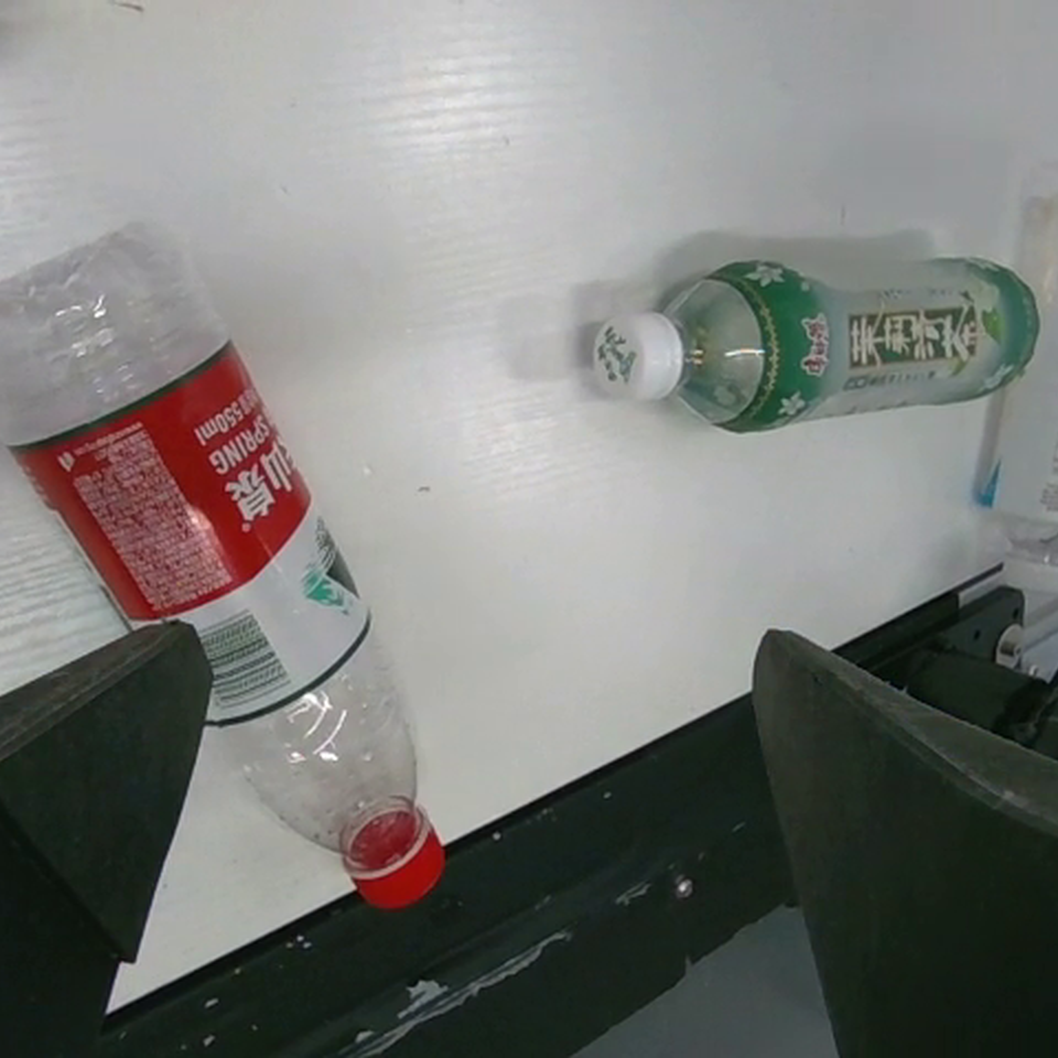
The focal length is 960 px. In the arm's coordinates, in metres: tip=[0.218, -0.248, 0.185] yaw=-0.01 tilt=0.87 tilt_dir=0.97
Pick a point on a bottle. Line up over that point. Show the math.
Bottle: at (93, 358)
Where the gripper would land: (245, 526)
Gap right in the picture: about -0.033 m
Gap up in the picture: about 0.043 m
Picture right, in the arm's axes = (cos(yaw), sin(yaw)) = (cos(-0.01), sin(-0.01)) = (1.000, -0.010)
Picture up, in the arm's axes = (-sin(yaw), cos(yaw)) = (0.010, 1.000)
Move = gap right * picture right + gap up * picture up = -0.033 * (1.000, -0.010) + 0.043 * (0.010, 1.000) = (-0.033, 0.043) m
Target = tip + move = (0.218, -0.248) + (-0.033, 0.043) = (0.185, -0.205) m
Length of the move = sqrt((-0.033)^2 + 0.043^2) = 0.054 m
Lined up to begin with (within 0.02 m)? 0.054 >= 0.02, so no
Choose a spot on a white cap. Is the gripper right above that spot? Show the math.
White cap: at (640, 351)
Where the gripper would land: (245, 526)
Gap right in the picture: about 0.145 m
Gap up in the picture: about 0.042 m
Picture right, in the arm's axes = (cos(yaw), sin(yaw)) = (cos(-0.01), sin(-0.01)) = (1.000, -0.010)
Picture up, in the arm's axes = (-sin(yaw), cos(yaw)) = (0.010, 1.000)
Move = gap right * picture right + gap up * picture up = 0.145 * (1.000, -0.010) + 0.042 * (0.010, 1.000) = (0.145, 0.041) m
Target = tip + move = (0.218, -0.248) + (0.145, 0.041) = (0.363, -0.207) m
Length of the move = sqrt(0.145^2 + 0.041^2) = 0.151 m
Lined up (within 0.02 m)? 0.151 >= 0.02, so no
